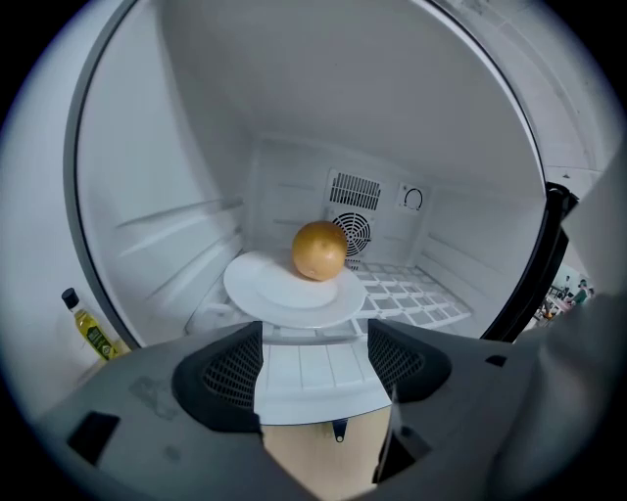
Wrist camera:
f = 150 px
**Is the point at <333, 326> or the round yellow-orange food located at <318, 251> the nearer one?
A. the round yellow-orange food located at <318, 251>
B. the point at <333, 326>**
B

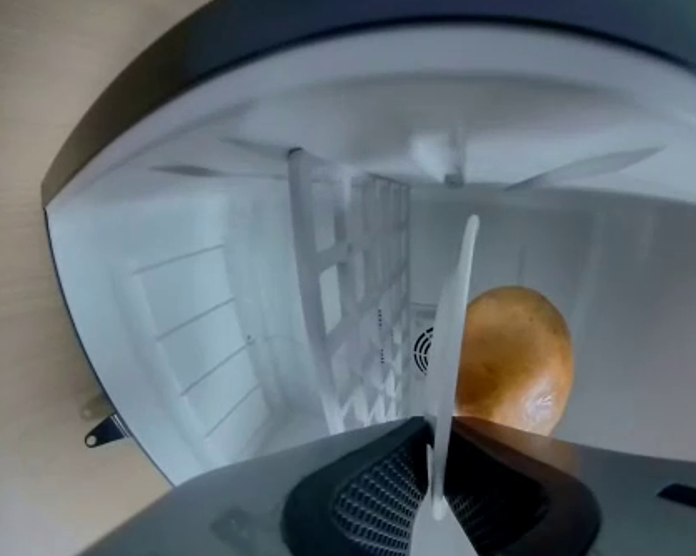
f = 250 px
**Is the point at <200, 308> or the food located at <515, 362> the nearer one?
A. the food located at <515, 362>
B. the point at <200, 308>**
A

